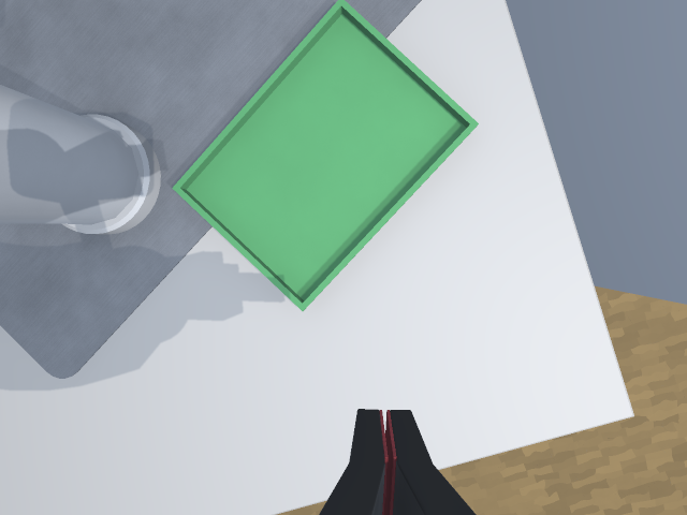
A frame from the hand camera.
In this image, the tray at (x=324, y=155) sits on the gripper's left.
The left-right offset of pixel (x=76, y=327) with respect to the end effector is 22.6 cm to the left.
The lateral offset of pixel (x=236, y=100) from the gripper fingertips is 9.3 cm to the left.
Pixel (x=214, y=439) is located 28.9 cm from the end effector's fingertips.
